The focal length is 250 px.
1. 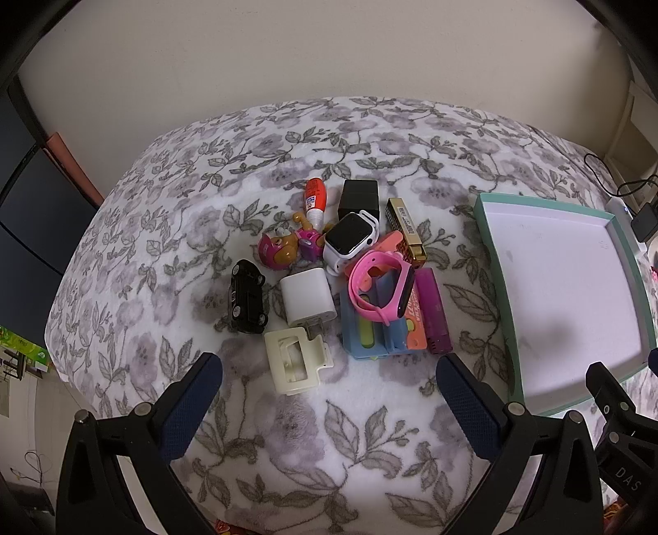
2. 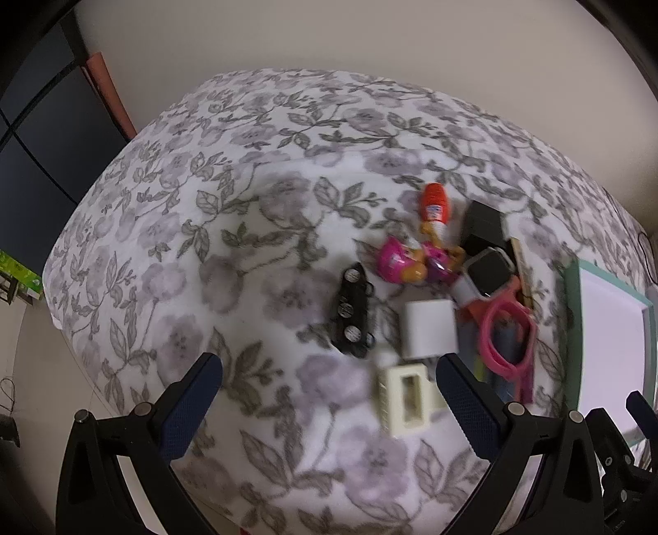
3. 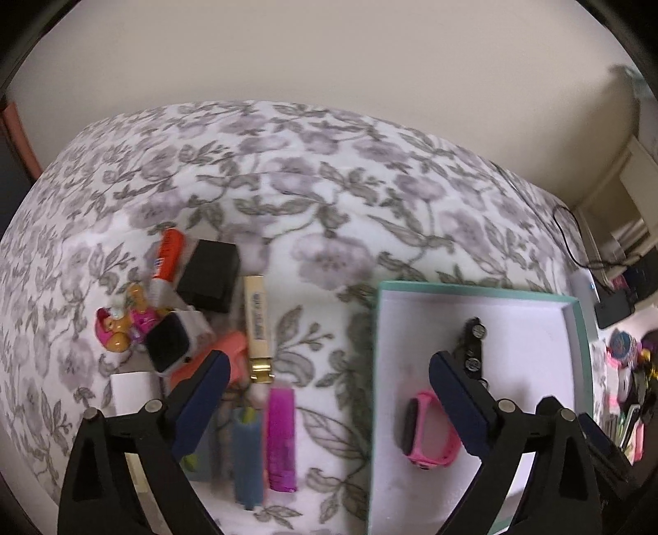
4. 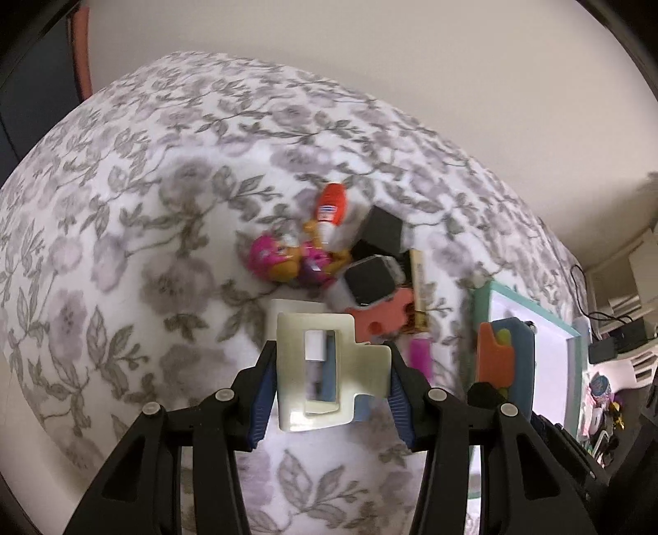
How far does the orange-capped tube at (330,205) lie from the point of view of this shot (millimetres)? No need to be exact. 229
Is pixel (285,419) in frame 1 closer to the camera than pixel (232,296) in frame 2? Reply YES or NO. YES
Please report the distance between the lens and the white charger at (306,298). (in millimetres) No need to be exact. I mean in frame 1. 213
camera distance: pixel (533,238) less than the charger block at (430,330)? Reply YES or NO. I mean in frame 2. NO
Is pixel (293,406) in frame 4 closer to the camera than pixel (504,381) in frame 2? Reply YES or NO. YES
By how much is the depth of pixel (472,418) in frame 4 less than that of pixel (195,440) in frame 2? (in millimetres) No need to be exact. 105
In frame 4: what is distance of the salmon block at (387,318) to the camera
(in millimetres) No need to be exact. 200
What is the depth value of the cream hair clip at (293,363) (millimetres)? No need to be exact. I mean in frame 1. 195
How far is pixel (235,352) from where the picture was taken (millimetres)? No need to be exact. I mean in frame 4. 178
